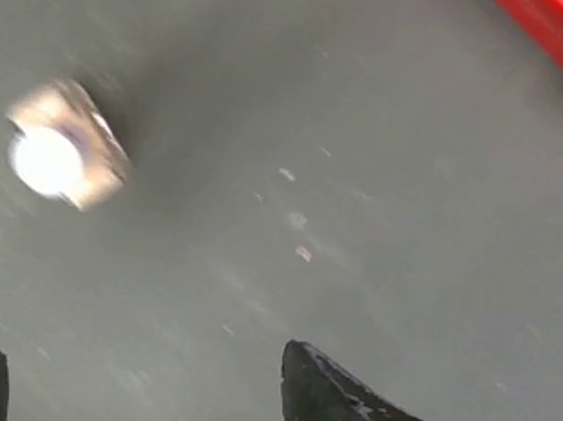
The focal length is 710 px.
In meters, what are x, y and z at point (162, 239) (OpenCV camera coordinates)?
(-0.042, 0.010, 0.245)

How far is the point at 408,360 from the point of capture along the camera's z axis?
26.7 centimetres

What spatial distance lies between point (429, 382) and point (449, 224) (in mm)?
60

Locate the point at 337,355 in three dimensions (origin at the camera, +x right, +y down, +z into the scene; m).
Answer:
(0.020, 0.053, 0.263)

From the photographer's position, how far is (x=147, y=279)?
0.247 metres

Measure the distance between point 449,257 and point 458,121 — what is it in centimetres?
4.7

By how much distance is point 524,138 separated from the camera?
0.843 ft

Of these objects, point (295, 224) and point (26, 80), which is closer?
point (26, 80)

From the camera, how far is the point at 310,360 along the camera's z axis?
0.436ft

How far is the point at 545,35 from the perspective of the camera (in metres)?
0.244

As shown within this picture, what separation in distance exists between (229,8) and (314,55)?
0.104 feet

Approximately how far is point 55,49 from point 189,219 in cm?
7.2

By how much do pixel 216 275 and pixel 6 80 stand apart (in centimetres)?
9.8

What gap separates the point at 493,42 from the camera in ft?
0.817

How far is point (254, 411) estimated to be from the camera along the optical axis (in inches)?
10.33

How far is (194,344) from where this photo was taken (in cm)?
25.4

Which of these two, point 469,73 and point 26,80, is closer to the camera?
point 26,80

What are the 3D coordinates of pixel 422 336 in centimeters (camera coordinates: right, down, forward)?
(5.0, 4.6, 26.6)

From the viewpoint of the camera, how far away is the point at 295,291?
0.839ft

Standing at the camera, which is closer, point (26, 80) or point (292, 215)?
point (26, 80)

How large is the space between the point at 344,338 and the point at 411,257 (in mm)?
37
